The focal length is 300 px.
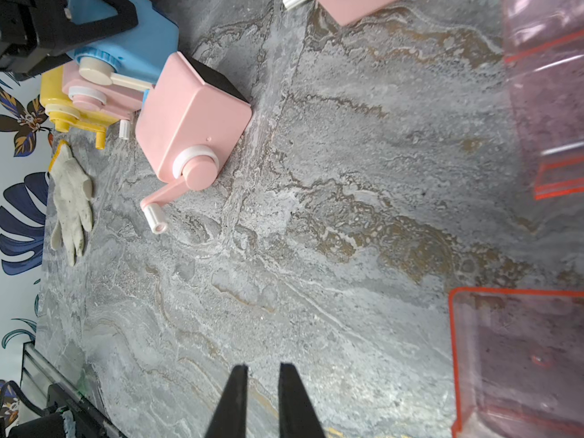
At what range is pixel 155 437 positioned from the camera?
0.912 ft

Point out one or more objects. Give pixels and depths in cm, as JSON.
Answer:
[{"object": "white glove", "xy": [72, 200], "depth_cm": 45.1}, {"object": "pink pencil sharpener", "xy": [192, 126], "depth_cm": 20.8}]

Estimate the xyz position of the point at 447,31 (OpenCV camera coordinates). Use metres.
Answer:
(0.077, -0.087, 0.155)

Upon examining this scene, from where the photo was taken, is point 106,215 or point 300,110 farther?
point 106,215

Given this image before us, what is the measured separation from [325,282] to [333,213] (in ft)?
0.128

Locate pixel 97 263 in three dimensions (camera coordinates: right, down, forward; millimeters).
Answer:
(-265, 56, 387)

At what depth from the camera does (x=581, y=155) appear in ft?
0.410

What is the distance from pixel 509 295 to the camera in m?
0.135

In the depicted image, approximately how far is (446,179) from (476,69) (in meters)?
0.049

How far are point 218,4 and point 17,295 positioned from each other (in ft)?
2.129

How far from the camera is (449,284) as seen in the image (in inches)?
5.81

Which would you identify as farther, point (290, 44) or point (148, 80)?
point (148, 80)

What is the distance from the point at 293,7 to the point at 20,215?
67.3 centimetres

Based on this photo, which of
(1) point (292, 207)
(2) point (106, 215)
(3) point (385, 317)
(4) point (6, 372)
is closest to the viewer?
(3) point (385, 317)

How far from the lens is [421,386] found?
0.498 ft

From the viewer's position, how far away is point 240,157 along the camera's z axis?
0.238 meters

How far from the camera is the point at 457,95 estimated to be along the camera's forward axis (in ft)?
0.495

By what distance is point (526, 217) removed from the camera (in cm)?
13.3
